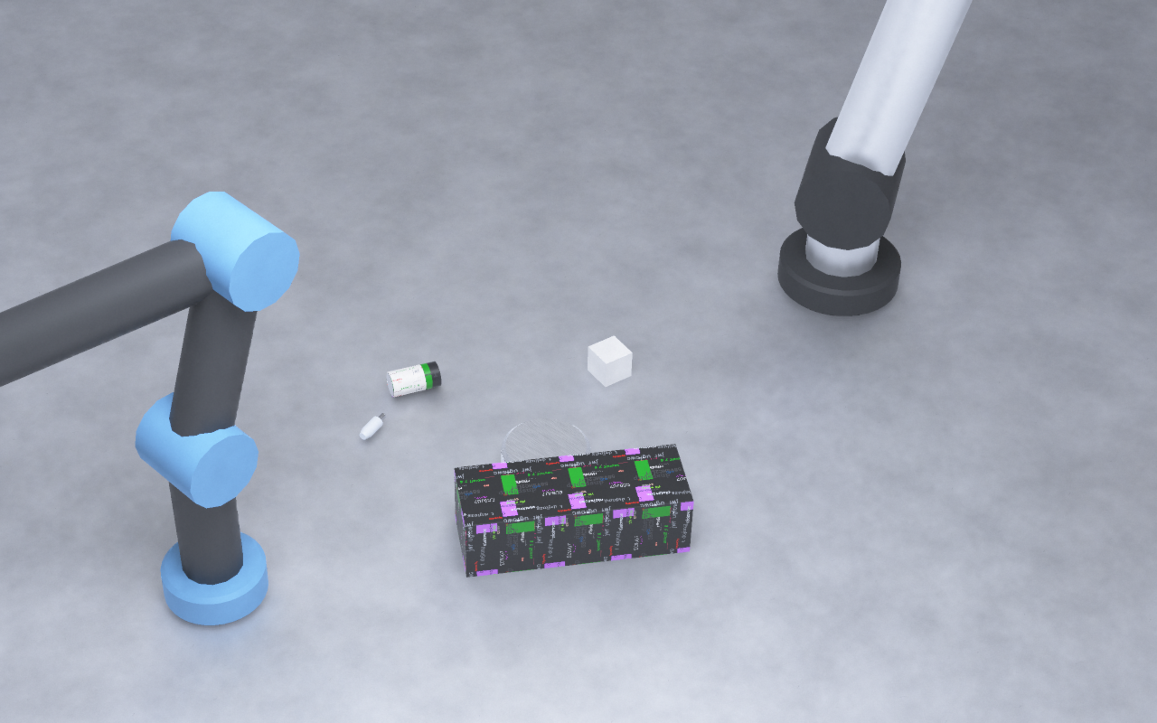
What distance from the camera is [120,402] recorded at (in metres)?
1.945

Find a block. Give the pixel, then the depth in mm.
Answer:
[609, 361], 1960 mm

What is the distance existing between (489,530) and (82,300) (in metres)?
0.420

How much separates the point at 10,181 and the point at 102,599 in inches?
26.59

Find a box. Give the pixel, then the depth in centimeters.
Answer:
(572, 510), 174.9 centimeters

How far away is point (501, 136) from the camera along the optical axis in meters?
2.319

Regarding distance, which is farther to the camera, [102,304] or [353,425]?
[353,425]

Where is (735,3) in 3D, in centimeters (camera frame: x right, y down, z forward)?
(20.5, -46.9, 256.6)

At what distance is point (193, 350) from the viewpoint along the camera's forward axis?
158.0 cm

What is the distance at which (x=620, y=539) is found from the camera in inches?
70.00

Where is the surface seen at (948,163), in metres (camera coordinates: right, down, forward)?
(0.433, -0.232, 2.295)

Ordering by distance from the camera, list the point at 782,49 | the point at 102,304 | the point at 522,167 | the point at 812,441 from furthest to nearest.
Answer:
the point at 782,49
the point at 522,167
the point at 812,441
the point at 102,304

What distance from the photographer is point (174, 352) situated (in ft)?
6.582

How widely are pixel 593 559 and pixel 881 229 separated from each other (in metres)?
0.480

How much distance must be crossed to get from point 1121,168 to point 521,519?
956 mm

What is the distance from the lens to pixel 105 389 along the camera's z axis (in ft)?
6.431

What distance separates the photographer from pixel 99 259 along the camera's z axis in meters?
2.121

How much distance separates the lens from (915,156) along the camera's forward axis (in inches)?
90.71

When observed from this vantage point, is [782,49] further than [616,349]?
Yes
